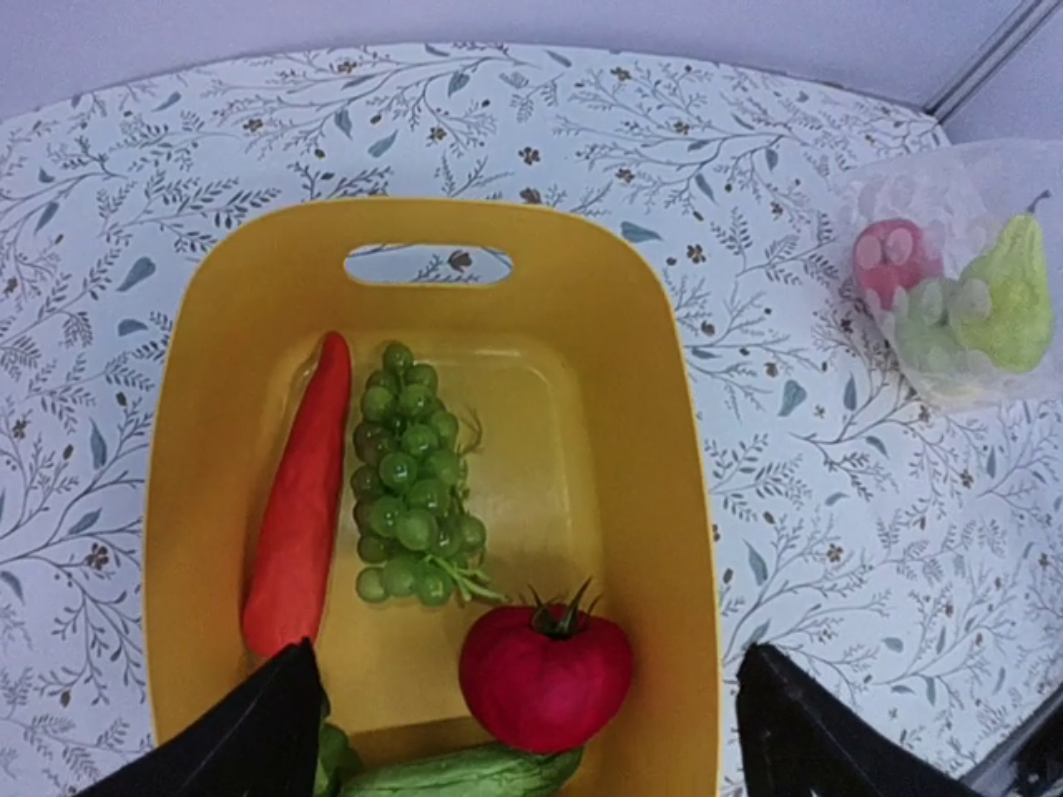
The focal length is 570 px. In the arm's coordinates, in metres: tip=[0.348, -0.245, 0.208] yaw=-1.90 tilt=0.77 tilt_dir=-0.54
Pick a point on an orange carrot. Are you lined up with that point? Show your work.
Orange carrot: pixel (301, 507)
Where the gripper would land if lowered straight down: (453, 602)
Gap right in the image: about -0.078 m
Gap up in the image: about 0.045 m
Image right, in the arm's axes = (cos(yaw), sin(yaw)) = (cos(-1.90), sin(-1.90)) = (-0.323, -0.946)
Image up, in the arm's axes = (-sin(yaw), cos(yaw)) = (0.946, -0.323)
Move = gap right * image right + gap up * image up = -0.078 * (-0.323, -0.946) + 0.045 * (0.946, -0.323) = (0.068, 0.059) m
Goal = tip + move = (0.348, -0.245) + (0.068, 0.059) = (0.416, -0.186) m
Distance to move = sqrt(0.068^2 + 0.059^2) = 0.090 m
Lined up (within 0.02 m)? 0.090 >= 0.02, so no
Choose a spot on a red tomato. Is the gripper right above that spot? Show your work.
Red tomato: pixel (547, 673)
Where the gripper would land if lowered straight down: (453, 602)
Gap right in the image: about 0.034 m
Gap up in the image: about -0.026 m
Image right, in the arm's axes = (cos(yaw), sin(yaw)) = (cos(-1.90), sin(-1.90)) = (-0.323, -0.946)
Image up, in the arm's axes = (-sin(yaw), cos(yaw)) = (0.946, -0.323)
Move = gap right * image right + gap up * image up = 0.034 * (-0.323, -0.946) + (-0.026) * (0.946, -0.323) = (-0.036, -0.024) m
Goal = tip + move = (0.348, -0.245) + (-0.036, -0.024) = (0.312, -0.269) m
Distance to move = sqrt((-0.036)^2 + (-0.024)^2) = 0.043 m
Lined up (within 0.02 m)? 0.043 >= 0.02, so no
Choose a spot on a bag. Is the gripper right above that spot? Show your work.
Bag: pixel (972, 291)
Where the gripper would land if lowered straight down: (453, 602)
Gap right in the image: about 0.317 m
Gap up in the image: about 0.168 m
Image right, in the arm's axes = (cos(yaw), sin(yaw)) = (cos(-1.90), sin(-1.90)) = (-0.323, -0.946)
Image up, in the arm's axes = (-sin(yaw), cos(yaw)) = (0.946, -0.323)
Move = gap right * image right + gap up * image up = 0.317 * (-0.323, -0.946) + 0.168 * (0.946, -0.323) = (0.057, -0.354) m
Goal = tip + move = (0.348, -0.245) + (0.057, -0.354) = (0.405, -0.599) m
Distance to move = sqrt(0.057^2 + (-0.354)^2) = 0.359 m
Lined up (within 0.02 m)? 0.359 >= 0.02, so no
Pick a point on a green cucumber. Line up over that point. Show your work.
Green cucumber: pixel (457, 774)
Where the gripper would land if lowered straight down: (453, 602)
Gap right in the image: about -0.002 m
Gap up in the image: about -0.085 m
Image right, in the arm's axes = (cos(yaw), sin(yaw)) = (cos(-1.90), sin(-1.90)) = (-0.323, -0.946)
Image up, in the arm's axes = (-sin(yaw), cos(yaw)) = (0.946, -0.323)
Move = gap right * image right + gap up * image up = -0.002 * (-0.323, -0.946) + (-0.085) * (0.946, -0.323) = (-0.080, 0.029) m
Goal = tip + move = (0.348, -0.245) + (-0.080, 0.029) = (0.268, -0.216) m
Distance to move = sqrt((-0.080)^2 + 0.029^2) = 0.085 m
Already lined up (within 0.02 m)? 0.085 >= 0.02, so no
